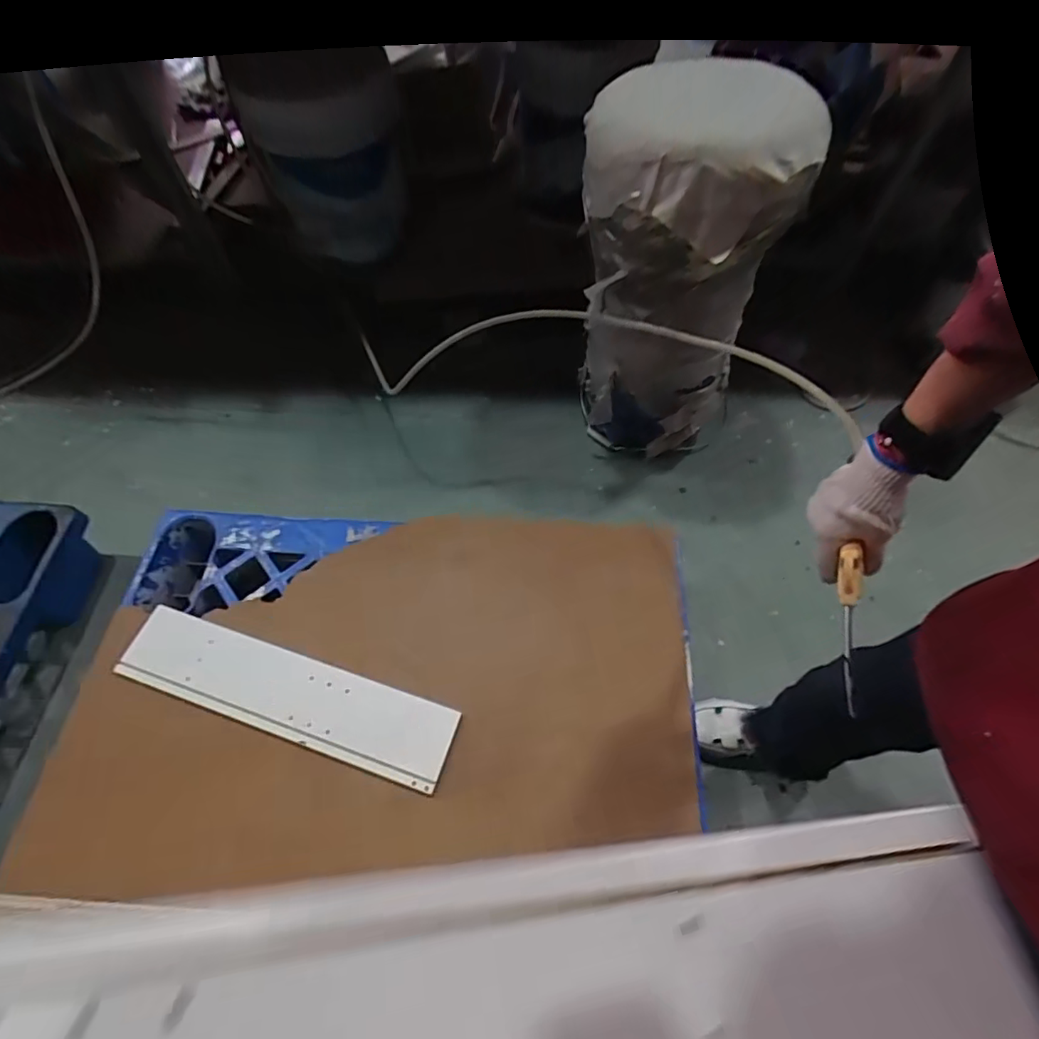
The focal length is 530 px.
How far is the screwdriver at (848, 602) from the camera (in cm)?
47.7
